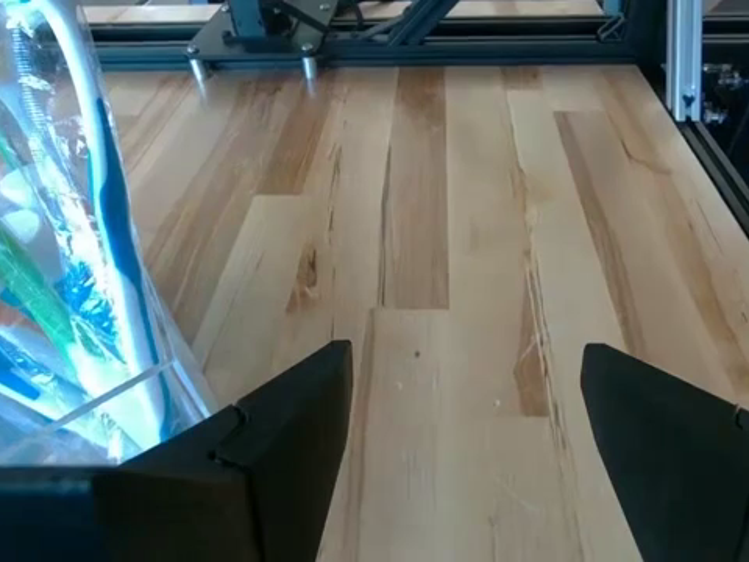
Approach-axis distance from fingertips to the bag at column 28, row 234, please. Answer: 6.3 centimetres.
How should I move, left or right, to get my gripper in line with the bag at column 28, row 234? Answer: Left.
